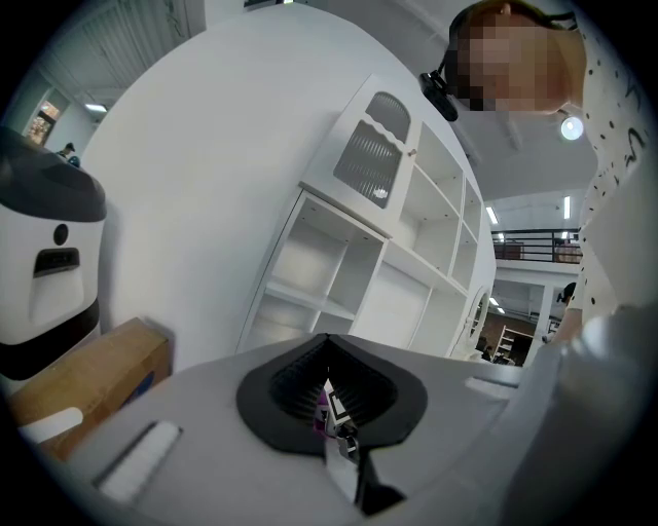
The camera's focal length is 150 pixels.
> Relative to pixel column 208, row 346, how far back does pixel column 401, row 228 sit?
11.1 inches.
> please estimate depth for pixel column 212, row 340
19.0 inches.
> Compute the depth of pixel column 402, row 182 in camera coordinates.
16.9 inches.
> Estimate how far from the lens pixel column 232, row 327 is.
20.1 inches.
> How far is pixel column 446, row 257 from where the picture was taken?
23.8 inches.
